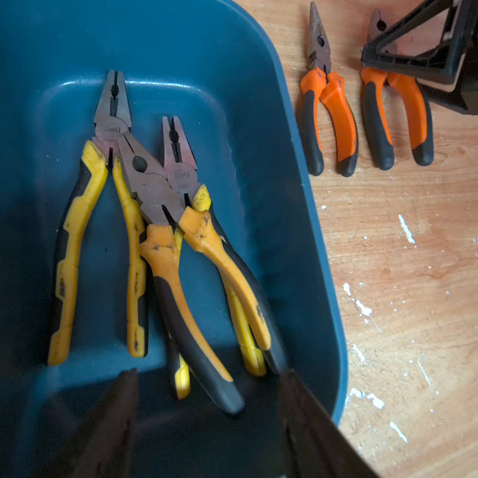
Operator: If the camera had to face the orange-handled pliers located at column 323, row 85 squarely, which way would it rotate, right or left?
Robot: right
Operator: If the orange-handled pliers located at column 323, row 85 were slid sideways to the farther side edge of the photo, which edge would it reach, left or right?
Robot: left
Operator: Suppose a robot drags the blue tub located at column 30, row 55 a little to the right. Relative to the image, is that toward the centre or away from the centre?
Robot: toward the centre
